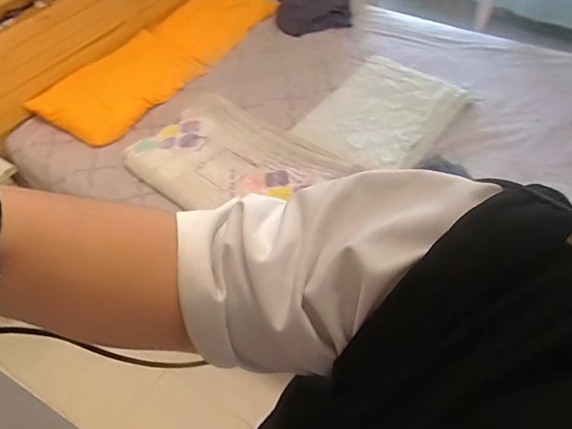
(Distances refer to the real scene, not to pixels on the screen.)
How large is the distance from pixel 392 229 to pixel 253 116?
5.277 feet

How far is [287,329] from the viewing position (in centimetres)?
29.8

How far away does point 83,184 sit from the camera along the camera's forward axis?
1.676 metres

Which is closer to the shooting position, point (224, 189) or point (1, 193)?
point (1, 193)

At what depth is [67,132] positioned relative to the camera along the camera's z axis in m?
1.746

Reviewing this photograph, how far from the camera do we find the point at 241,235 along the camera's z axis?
1.074ft

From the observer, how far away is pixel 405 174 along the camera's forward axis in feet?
1.022

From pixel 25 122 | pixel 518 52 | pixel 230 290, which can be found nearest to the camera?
pixel 230 290

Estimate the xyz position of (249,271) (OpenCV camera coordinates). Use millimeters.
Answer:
(-25, 40, 316)

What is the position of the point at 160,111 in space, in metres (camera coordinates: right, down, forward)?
(-0.546, -0.448, 1.986)

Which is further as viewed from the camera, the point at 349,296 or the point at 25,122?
the point at 25,122

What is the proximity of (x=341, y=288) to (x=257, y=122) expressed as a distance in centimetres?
156.3

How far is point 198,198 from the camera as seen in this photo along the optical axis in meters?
1.487

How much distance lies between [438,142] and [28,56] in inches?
61.79

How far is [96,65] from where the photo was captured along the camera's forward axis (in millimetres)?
1805

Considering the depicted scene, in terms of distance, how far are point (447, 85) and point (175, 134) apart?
1.109 m

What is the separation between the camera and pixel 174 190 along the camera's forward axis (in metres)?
1.487

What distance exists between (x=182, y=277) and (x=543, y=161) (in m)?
1.692

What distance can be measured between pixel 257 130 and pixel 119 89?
606 millimetres

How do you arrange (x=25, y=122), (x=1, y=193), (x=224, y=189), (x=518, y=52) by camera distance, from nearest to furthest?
(x=1, y=193) < (x=224, y=189) < (x=25, y=122) < (x=518, y=52)

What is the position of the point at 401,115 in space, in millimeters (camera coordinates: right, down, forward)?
(441, -377, 1738)

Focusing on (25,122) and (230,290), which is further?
(25,122)

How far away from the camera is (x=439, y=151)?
1.660 metres
